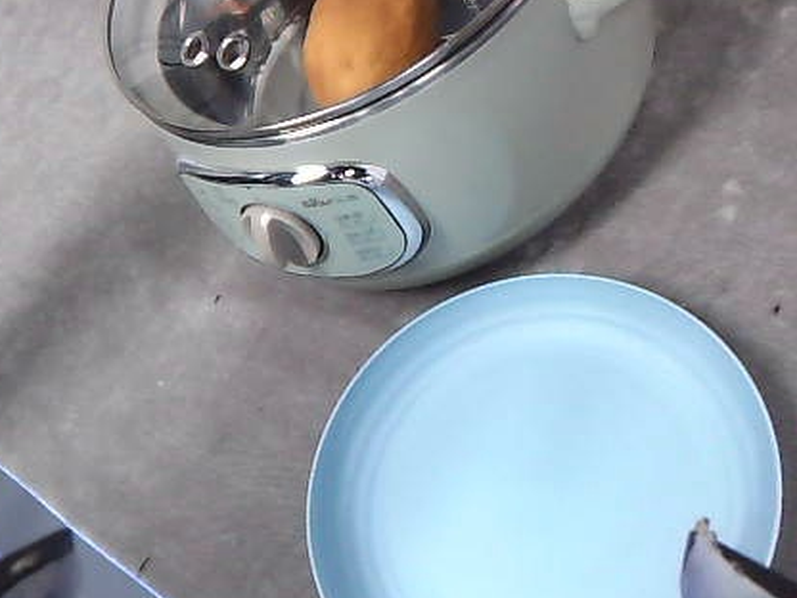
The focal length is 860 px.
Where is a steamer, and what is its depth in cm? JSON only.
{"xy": [485, 179], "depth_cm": 36.9}
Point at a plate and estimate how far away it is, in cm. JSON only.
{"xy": [545, 411], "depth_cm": 39.2}
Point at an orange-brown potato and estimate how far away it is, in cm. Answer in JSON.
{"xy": [372, 18], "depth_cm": 40.4}
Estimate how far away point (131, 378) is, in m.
0.51
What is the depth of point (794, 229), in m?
0.38
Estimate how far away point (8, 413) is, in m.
0.54
